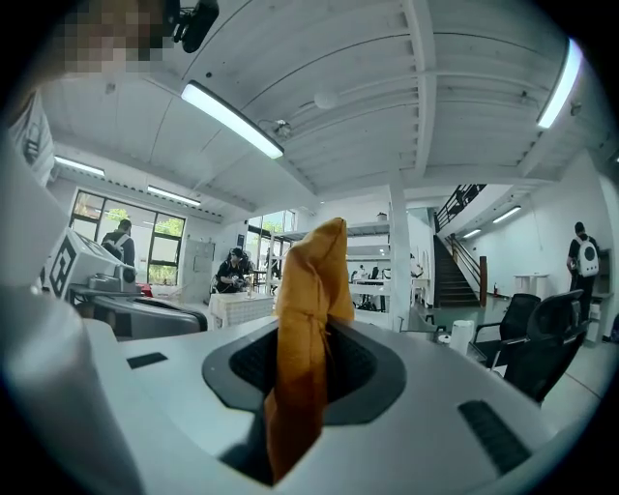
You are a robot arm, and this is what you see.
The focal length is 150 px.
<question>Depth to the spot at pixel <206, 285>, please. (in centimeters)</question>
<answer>399.5 cm.</answer>
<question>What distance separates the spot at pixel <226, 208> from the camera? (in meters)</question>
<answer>4.125 m.</answer>
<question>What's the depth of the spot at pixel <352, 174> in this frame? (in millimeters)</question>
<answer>2401 mm.</answer>
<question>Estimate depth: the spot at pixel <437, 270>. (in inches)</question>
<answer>155.7 in.</answer>
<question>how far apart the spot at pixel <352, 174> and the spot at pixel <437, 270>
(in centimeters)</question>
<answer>439.0 cm.</answer>
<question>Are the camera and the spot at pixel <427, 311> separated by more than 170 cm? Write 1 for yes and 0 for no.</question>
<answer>1</answer>
